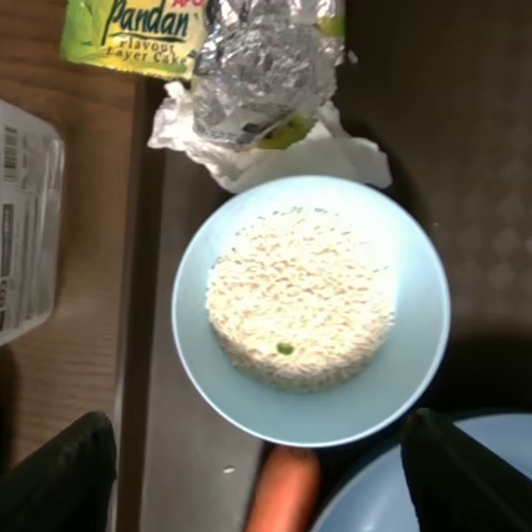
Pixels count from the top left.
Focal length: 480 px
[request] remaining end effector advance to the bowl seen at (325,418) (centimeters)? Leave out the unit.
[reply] 9.9
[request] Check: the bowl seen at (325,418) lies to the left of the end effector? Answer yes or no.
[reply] no
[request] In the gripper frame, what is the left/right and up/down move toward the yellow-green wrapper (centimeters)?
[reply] left 5.9, up 7.1
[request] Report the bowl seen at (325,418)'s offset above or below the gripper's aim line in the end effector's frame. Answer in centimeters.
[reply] down 9.0
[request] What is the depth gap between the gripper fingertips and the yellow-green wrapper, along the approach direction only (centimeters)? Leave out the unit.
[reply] 17.5
